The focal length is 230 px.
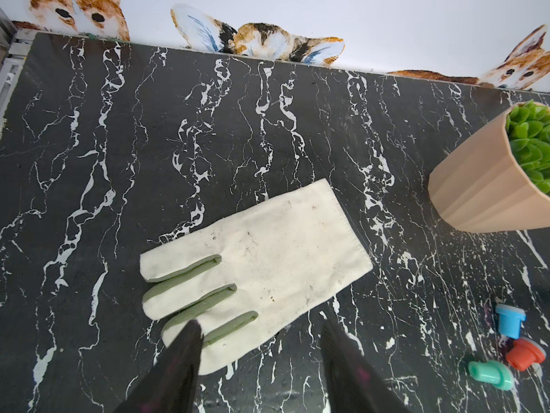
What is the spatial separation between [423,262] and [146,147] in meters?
0.401

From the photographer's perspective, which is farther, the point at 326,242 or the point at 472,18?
the point at 472,18

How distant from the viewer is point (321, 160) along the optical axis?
1.139ft

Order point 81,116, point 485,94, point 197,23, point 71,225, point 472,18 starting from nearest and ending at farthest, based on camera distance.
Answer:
point 71,225 < point 81,116 < point 197,23 < point 472,18 < point 485,94

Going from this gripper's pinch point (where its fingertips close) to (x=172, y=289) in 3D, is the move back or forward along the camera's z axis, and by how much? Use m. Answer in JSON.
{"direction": "forward", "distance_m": 0.145}

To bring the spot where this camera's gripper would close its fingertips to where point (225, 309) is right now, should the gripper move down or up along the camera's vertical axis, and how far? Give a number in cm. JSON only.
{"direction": "down", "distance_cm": 5.4}

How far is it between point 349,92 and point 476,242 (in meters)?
0.294

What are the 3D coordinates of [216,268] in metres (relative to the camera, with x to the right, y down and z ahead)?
(-0.067, 0.065, 0.258)

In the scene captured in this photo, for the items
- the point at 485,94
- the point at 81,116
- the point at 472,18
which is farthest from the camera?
the point at 485,94

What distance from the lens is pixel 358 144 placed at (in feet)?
1.223

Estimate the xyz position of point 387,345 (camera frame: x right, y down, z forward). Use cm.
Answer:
(13.2, 15.3, 28.2)

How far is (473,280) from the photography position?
336mm

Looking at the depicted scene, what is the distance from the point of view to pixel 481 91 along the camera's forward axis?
1.590ft

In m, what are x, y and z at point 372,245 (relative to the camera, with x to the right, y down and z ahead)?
(0.131, 0.049, 0.320)

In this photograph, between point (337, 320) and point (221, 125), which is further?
point (221, 125)

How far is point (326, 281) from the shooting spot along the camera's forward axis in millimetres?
285

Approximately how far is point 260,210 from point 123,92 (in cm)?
25.2

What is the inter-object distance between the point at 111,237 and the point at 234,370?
0.192m

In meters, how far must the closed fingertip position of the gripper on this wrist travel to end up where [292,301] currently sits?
0.180

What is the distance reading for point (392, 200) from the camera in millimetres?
351

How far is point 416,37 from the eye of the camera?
1.367ft

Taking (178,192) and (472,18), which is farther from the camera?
(472,18)

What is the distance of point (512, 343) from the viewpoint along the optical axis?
1.041 ft

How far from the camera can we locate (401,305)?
0.302m

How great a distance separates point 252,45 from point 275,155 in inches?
8.26

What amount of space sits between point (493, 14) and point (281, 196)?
460 millimetres

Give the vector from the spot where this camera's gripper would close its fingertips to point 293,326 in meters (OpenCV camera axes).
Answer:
(0.025, 0.078, 0.170)
